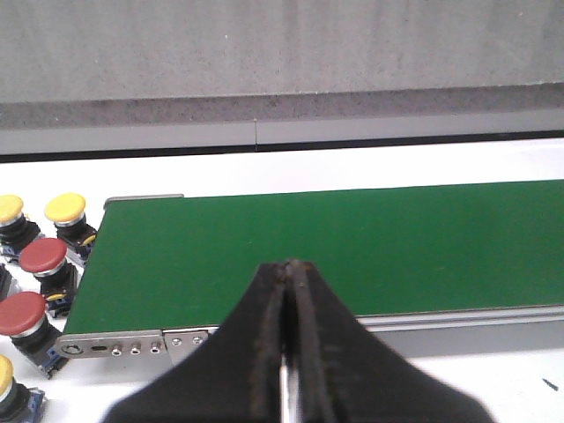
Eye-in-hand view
How far is the green belt at pixel x=335, y=248 located from pixel x=496, y=96? Report lengths in centimetres.
34.3
Now find how far pixel x=305, y=360 is from pixel x=194, y=42. Report lengths in centimetres.
65.8
Estimate depth: the green belt at pixel x=335, y=248. Report lengths in centimetres.
39.0
